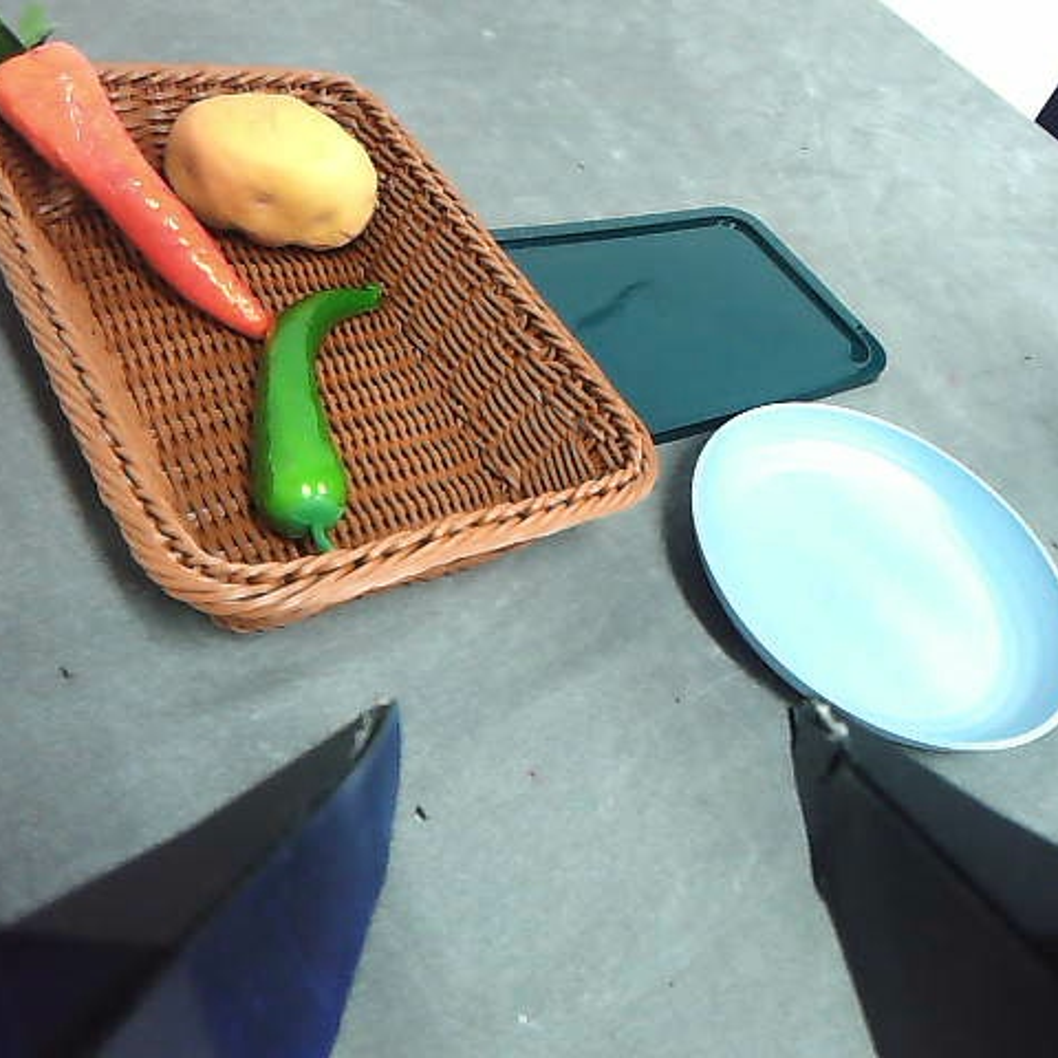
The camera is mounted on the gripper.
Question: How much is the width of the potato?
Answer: Roughly 0.065 m.

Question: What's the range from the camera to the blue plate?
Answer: Around 0.490 m.

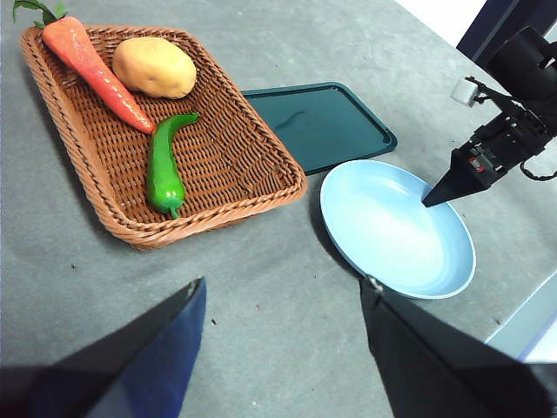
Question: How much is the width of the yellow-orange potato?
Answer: Roughly 0.064 m.

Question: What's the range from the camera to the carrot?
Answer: Around 0.397 m.

